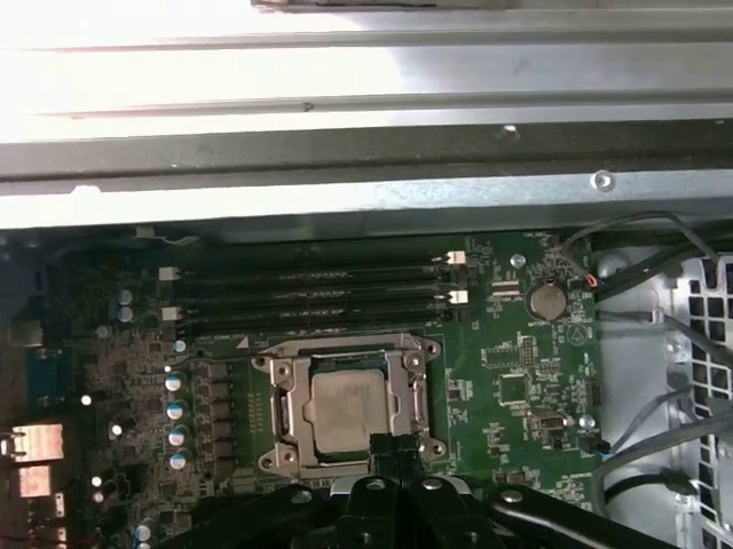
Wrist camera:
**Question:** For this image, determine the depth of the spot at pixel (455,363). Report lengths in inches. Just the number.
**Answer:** 10.0

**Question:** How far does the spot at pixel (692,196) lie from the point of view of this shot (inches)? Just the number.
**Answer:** 4.2

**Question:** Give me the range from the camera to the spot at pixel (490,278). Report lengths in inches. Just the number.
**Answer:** 10.0

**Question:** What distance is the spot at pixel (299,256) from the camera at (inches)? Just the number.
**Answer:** 9.7

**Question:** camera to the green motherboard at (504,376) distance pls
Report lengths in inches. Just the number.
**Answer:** 10.0

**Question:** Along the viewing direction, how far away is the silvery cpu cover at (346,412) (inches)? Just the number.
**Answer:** 9.5

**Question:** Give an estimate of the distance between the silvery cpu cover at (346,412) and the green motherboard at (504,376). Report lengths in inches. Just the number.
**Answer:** 3.6

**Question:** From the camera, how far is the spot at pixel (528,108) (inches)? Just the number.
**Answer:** 11.0

